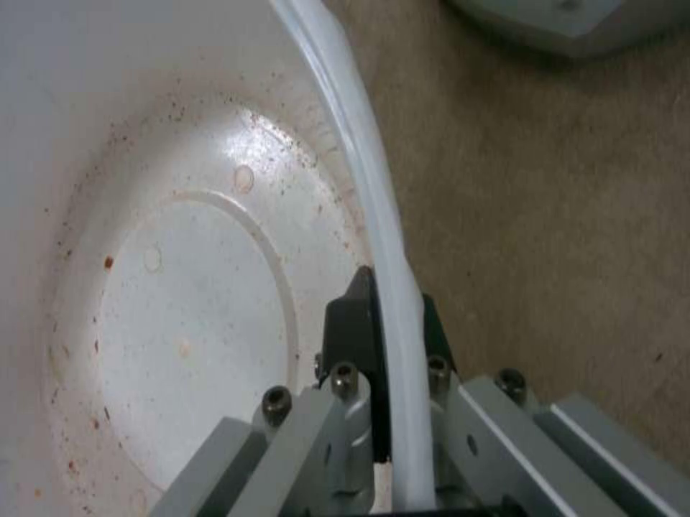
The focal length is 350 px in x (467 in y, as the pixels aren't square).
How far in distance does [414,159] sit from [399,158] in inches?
1.25

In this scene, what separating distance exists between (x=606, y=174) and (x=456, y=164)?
0.796 ft

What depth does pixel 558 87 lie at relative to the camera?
1.944ft

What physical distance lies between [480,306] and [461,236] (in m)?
0.107

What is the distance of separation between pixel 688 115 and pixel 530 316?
1.050 feet

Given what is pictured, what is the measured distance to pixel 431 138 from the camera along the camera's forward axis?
689 millimetres

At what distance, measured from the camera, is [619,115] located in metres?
0.560

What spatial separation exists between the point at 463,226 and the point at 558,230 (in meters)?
0.159

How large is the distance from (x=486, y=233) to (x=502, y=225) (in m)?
0.030

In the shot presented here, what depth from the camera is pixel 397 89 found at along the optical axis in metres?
0.716

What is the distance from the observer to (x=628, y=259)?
1.859 feet

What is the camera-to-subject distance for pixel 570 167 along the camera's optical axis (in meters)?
0.593

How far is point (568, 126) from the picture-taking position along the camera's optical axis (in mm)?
591

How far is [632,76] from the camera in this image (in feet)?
1.801

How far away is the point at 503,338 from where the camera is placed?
0.652 meters

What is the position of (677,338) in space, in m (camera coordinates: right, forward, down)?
(0.527, 0.549, 0.094)

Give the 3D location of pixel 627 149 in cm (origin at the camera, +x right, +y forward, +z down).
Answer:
(45.7, 55.8, -13.3)

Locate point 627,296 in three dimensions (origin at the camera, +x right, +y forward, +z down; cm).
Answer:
(46.5, 57.0, 4.6)
